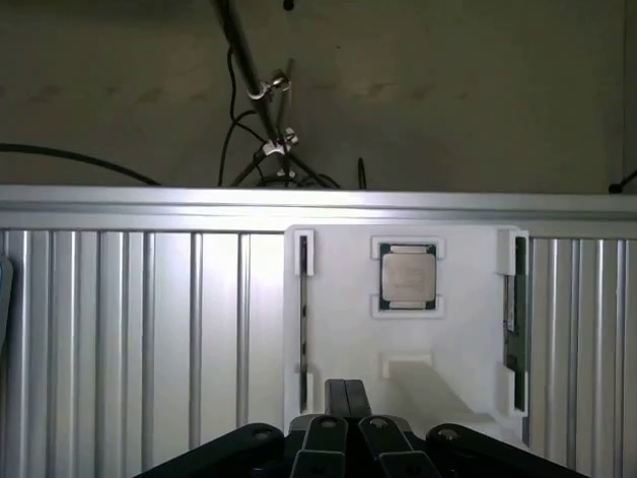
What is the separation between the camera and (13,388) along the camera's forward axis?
321 millimetres

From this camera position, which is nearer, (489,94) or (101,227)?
(101,227)

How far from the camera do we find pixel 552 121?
4.010ft

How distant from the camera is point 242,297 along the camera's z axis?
32.9cm

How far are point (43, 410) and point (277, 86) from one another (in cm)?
42.7

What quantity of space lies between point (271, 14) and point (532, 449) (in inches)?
49.76

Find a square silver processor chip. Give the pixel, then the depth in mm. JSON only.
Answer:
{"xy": [408, 276], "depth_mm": 312}

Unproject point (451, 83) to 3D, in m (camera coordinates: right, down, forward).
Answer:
(0.407, -0.473, 1.219)

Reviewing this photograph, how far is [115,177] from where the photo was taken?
115.6cm

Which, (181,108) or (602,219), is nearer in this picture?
(602,219)

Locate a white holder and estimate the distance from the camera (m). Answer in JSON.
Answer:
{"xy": [408, 345], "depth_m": 0.324}

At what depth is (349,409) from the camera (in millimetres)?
123

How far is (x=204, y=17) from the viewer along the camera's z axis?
3.929ft

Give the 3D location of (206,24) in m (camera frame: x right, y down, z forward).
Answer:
(-0.338, -0.645, 1.197)

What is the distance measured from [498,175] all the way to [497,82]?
0.29 metres

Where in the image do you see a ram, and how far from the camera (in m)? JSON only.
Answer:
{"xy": [517, 310], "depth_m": 0.309}

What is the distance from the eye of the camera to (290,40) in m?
1.20

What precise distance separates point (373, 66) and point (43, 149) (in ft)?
3.35

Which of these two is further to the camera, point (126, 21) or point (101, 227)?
point (126, 21)

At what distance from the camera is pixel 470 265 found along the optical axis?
1.073 ft
